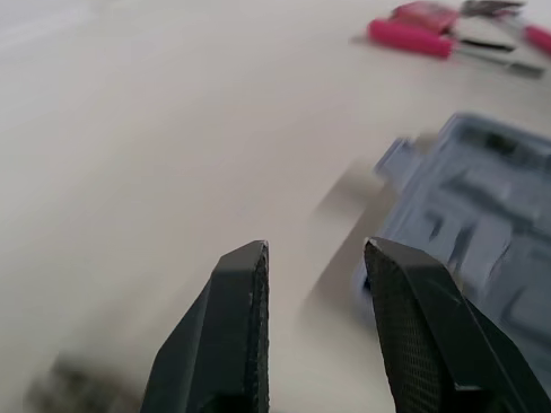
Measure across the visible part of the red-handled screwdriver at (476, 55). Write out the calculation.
Physical size ≈ 17.5 cm
Endpoints: (368, 27), (543, 73)
Size in pixels = √((543 - 368)² + (73 - 27)²) = 181 px
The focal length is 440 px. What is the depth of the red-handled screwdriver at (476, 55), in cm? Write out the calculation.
Distance = focal length · physical size / size in pixels = 440 · 17.5 / 181 = 42.5 cm
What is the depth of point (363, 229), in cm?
24.4
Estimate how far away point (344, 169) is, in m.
0.284
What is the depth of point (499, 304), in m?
0.203
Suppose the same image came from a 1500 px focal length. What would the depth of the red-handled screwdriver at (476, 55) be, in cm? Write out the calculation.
Distance = focal length · physical size / size in pixels = 1500 · 17.5 / 181 = 145.0 cm
